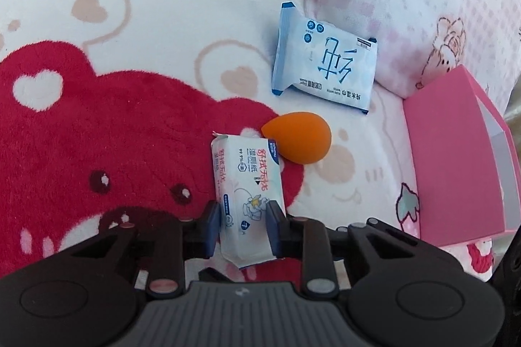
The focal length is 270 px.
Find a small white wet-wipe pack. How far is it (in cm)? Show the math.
Position in the image: (247, 166)
Edge pixels: (244, 136), (256, 263)
Size in the image = √((256 − 244)² + (263 − 136)²) = 128 px
Actual size ≈ 7.9 cm
Depth = focal length × actual size / size in the image = 270 × 7.9 / 128 = 16.7 cm
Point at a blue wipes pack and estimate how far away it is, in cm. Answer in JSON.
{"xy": [321, 59], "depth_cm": 22.2}
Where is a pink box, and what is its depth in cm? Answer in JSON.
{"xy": [468, 176], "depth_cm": 20.2}
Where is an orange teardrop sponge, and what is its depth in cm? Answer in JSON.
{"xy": [303, 135], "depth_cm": 18.7}
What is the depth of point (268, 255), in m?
0.151
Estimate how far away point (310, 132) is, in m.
0.188
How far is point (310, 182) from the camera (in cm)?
20.6
